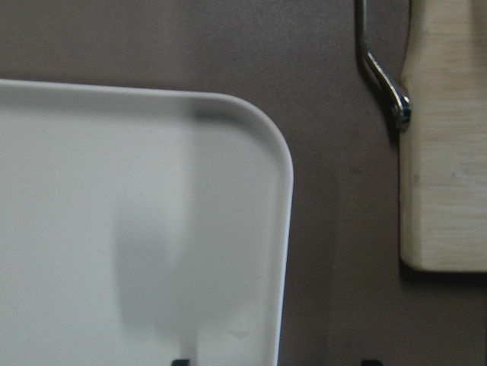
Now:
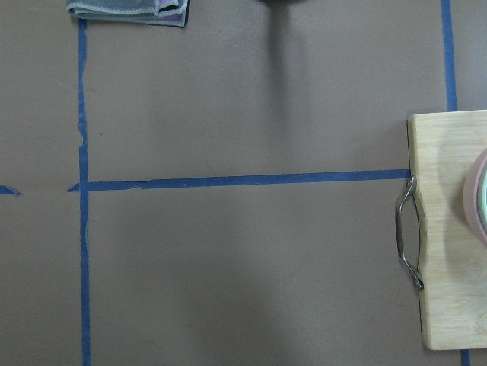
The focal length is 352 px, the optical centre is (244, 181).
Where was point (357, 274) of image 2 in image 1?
[256, 93]
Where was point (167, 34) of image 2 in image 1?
out of view
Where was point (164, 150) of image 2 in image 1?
out of view
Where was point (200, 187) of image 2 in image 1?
out of view
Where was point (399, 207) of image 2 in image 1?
out of view
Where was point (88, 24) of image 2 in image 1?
out of view
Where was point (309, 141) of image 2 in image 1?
out of view
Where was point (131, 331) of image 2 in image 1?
out of view
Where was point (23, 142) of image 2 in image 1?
out of view
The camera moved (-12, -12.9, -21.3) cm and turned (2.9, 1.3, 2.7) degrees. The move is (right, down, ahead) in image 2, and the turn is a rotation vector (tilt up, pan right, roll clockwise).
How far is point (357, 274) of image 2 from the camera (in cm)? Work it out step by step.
In image 1: (256, 93)
Lens distortion: small
Without the rotation = (256, 93) rotated by (-2.9, -1.3, -2.7) degrees = (244, 111)
Parallax in y = 111 − 274 = -163 px
Pixels from centre = 111 − 181 = -70 px
Depth = (focal length × move down − pixels from centre × move ahead) / parallax = (352 × (-12.9) − (-70) × (-21.3)) / (-163) = (-4540.8 − 1491) / (-163) = -6031.8 / (-163) = 37.0 cm
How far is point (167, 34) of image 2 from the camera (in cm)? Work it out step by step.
In image 1: out of view, so can't triangulate
Estimated depth ≈ 39.2 cm
